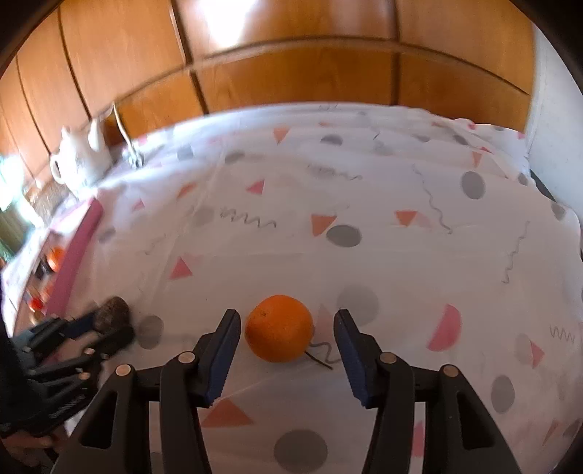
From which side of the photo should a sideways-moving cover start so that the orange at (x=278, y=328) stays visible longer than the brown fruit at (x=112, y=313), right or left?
Left
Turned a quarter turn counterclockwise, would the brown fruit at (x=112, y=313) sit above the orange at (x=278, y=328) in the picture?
No
